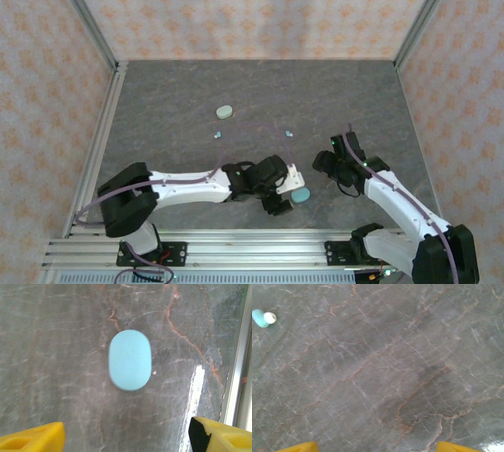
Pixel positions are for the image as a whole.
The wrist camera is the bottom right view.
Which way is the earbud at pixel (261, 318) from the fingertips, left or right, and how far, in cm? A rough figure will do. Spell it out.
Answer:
left thirteen centimetres
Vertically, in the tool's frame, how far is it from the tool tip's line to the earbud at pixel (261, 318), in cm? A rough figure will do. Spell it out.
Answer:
up six centimetres
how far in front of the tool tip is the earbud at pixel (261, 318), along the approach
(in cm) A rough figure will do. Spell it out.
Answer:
thirteen centimetres
